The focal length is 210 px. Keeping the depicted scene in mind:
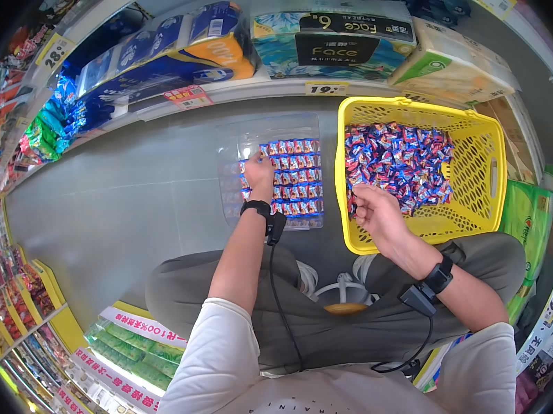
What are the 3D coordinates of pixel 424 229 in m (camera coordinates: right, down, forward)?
(0.356, 0.052, 0.421)

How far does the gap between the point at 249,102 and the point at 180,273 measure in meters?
0.540

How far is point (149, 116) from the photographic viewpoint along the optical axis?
0.520 meters

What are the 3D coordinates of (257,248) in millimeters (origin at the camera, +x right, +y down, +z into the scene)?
(-33, 70, 353)

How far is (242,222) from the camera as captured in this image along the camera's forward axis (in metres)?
0.371

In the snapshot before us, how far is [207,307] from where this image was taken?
25.6 cm

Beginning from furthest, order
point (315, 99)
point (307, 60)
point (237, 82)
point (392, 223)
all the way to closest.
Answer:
point (315, 99), point (237, 82), point (307, 60), point (392, 223)

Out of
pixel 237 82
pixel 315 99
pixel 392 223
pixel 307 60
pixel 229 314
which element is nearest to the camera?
pixel 229 314

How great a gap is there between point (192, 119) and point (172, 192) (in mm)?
268

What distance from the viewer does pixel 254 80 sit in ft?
1.442

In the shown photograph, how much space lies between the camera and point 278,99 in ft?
1.971

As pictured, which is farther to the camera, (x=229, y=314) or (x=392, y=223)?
(x=392, y=223)

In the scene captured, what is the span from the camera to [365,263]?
1.883 ft

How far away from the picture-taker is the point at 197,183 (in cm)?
66.6

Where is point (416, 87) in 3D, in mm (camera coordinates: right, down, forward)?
(325, -285, 357)

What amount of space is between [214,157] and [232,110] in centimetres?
16.2

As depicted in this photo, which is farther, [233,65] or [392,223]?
[233,65]

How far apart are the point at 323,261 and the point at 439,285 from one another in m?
0.461

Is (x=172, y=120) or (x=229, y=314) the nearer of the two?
(x=229, y=314)

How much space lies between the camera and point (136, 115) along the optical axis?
19.85 inches

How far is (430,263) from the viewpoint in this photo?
240mm

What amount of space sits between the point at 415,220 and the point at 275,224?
1.217 feet

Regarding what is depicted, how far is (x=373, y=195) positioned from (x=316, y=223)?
1.061 ft
